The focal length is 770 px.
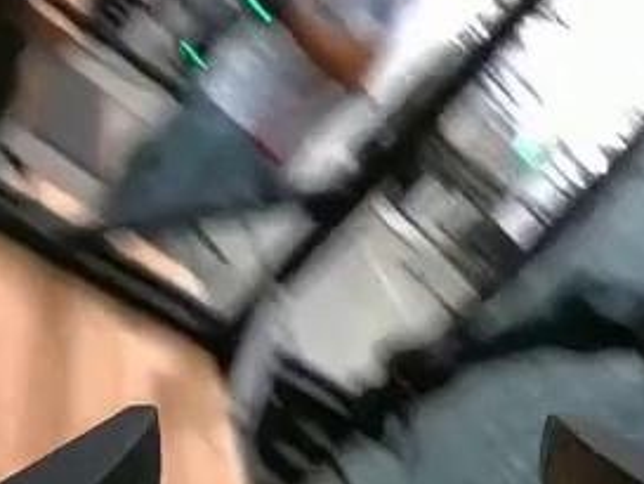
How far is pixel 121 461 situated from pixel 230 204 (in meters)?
0.716

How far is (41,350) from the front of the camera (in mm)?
621

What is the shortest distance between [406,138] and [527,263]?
204.8 centimetres

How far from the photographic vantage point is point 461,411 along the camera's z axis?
2.742m

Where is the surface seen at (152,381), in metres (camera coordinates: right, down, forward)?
(-0.161, 0.132, 0.712)

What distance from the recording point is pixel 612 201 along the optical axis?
101.38 inches

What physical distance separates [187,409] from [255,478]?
0.092 m

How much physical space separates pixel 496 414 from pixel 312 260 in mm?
2005

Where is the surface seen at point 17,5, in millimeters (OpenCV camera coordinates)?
(-234, -180, 598)

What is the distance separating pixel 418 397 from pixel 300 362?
0.155 metres

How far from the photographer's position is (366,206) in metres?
0.805

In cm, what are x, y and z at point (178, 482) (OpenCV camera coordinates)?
(-11.9, 19.8, 61.0)

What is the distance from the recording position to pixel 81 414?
1.943ft

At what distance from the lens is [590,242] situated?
2576 millimetres

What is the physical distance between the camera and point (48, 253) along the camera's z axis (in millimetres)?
748

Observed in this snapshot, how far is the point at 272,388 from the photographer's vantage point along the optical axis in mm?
886

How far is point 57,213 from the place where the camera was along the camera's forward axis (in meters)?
0.799
